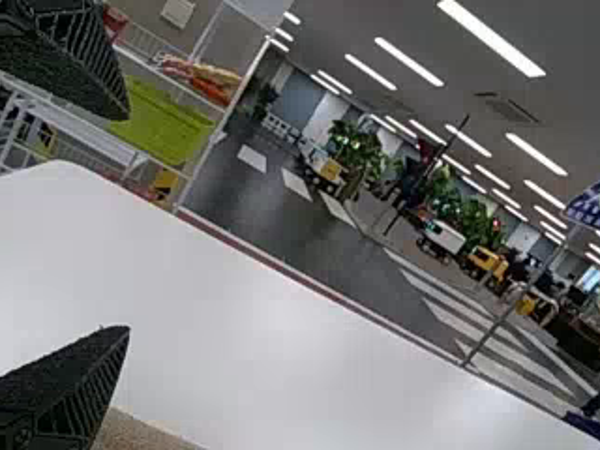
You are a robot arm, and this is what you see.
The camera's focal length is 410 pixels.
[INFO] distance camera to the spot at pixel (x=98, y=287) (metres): 0.4
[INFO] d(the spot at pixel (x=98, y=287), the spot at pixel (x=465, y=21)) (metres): 4.4
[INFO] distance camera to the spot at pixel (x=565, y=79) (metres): 3.8
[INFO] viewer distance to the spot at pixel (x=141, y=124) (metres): 1.4
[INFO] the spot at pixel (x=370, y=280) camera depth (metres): 4.4
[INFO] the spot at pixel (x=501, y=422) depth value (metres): 0.7
